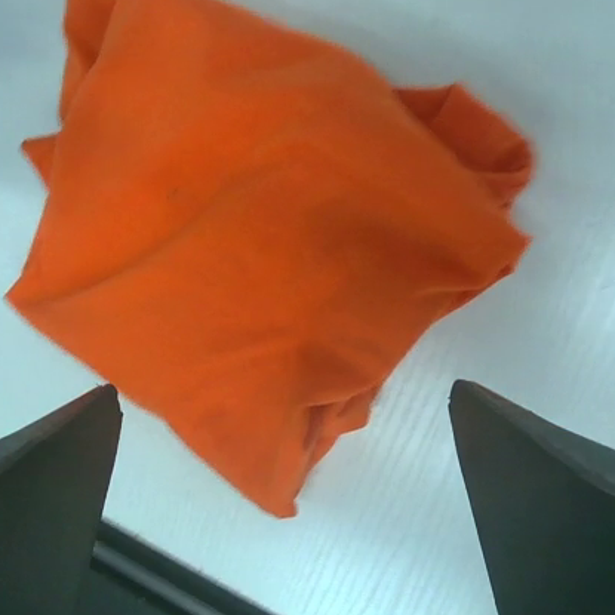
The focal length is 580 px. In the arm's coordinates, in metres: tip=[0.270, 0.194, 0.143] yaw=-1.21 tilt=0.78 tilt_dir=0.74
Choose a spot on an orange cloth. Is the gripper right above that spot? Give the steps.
Orange cloth: pixel (266, 217)
Going straight down, the gripper lands at: (367, 335)
Offset right in the picture ~ -0.042 m
Offset up in the picture ~ 0.048 m
Picture right, in the arm's axes = (cos(yaw), sin(yaw)) = (cos(-1.21), sin(-1.21)) = (0.353, -0.936)
Picture up, in the arm's axes = (-sin(yaw), cos(yaw)) = (0.936, 0.353)
Move = offset right * picture right + offset up * picture up = -0.042 * (0.353, -0.936) + 0.048 * (0.936, 0.353) = (0.030, 0.056) m
Target = tip + move = (0.270, 0.194) + (0.030, 0.056) = (0.300, 0.250) m
Distance to move = sqrt(0.030**2 + 0.056**2) = 0.064 m
Lined up (within 0.02 m)? 0.064 >= 0.02, so no
